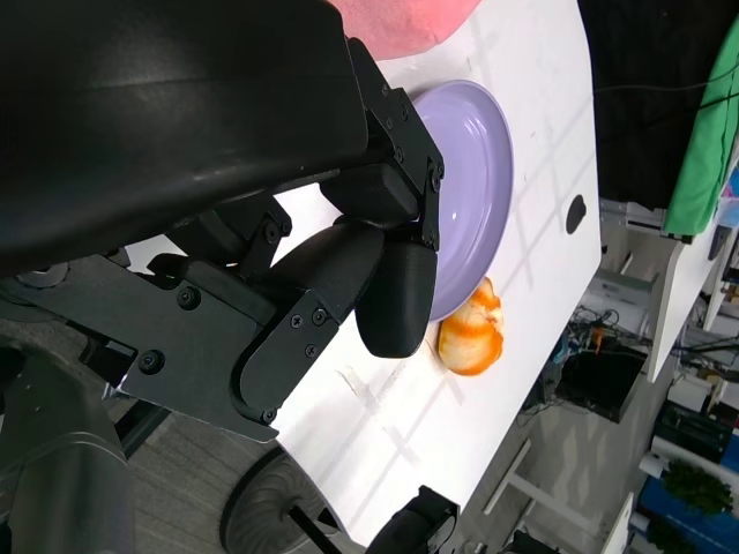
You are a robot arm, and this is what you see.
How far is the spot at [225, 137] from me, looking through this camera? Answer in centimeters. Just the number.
6.7
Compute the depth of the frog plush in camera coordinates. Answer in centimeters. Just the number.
not in this picture
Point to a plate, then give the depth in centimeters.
[492, 161], 44.2 centimetres
